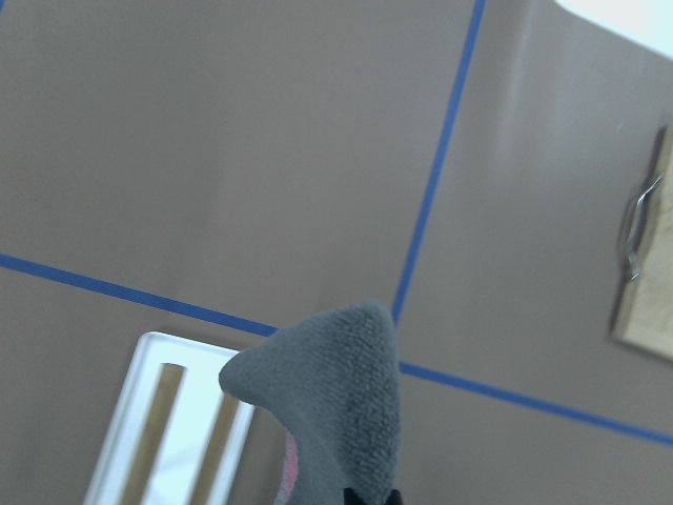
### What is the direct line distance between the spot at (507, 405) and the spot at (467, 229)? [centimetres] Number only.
17.4

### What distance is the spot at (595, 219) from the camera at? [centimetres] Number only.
50.1

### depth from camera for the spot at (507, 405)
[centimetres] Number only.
47.2

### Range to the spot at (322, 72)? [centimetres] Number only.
44.5

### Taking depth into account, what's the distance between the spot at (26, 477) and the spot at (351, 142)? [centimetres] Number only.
38.4

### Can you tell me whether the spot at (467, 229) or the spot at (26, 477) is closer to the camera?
spot at (26, 477)

